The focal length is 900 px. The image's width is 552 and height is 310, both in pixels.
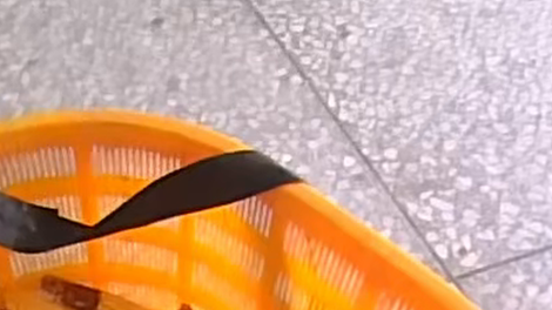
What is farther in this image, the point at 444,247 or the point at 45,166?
the point at 444,247

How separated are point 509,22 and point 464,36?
9.6 centimetres

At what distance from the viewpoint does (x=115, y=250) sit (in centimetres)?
96.5

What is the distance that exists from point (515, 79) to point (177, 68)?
1.770 feet

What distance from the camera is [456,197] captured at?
1266 mm

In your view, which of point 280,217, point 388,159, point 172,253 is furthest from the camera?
point 388,159

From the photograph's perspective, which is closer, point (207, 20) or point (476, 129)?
point (476, 129)

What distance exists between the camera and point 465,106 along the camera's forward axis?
1.41 meters

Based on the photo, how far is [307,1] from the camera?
5.228ft

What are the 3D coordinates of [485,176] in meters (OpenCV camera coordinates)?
(0.295, 0.031, 1.297)

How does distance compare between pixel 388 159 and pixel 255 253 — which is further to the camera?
pixel 388 159

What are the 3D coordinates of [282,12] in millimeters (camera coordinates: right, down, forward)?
(11, -248, 1566)

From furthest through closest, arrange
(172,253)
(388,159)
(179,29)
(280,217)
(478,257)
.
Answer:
1. (179,29)
2. (388,159)
3. (478,257)
4. (172,253)
5. (280,217)

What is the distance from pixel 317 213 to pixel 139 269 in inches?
10.68

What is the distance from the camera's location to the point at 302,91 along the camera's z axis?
1.41 meters

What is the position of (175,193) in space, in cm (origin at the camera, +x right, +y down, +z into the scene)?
(-9.6, 3.6, 84.9)

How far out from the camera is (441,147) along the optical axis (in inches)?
52.81

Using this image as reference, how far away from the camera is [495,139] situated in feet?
4.45

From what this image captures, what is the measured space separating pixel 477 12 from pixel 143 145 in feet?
2.98

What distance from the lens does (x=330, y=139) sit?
4.373 ft

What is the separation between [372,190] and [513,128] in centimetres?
26.4

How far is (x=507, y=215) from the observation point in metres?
1.25

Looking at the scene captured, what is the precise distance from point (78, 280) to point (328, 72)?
2.080 feet
